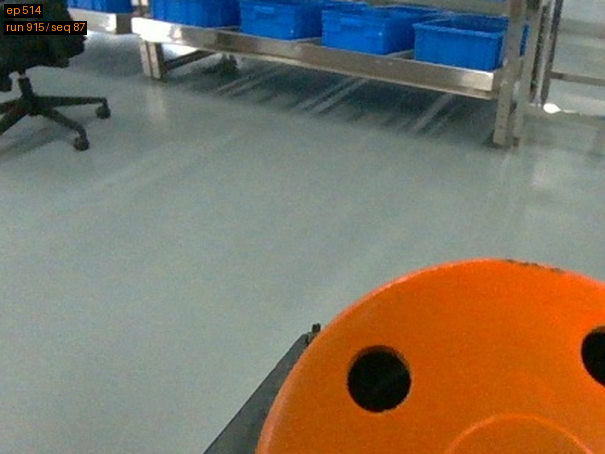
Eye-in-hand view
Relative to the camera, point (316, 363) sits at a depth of 79 mm.
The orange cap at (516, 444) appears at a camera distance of 68 mm.
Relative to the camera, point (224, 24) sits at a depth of 2965 mm.
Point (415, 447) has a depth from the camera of 71 mm.
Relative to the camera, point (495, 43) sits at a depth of 2230 mm.
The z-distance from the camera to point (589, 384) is 72 mm.
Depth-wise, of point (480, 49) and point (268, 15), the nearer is point (480, 49).
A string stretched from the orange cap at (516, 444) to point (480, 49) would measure 2402 mm.
